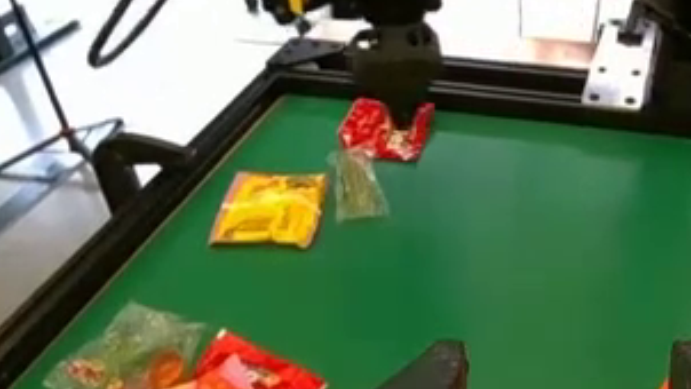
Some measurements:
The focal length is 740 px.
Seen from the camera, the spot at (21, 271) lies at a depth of 1973 millimeters.
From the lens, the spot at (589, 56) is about 685 millimeters away.
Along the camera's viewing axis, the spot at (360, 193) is 560 millimeters out.
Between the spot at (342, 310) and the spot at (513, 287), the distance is 108 millimeters.
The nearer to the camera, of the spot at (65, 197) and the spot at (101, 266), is the spot at (101, 266).
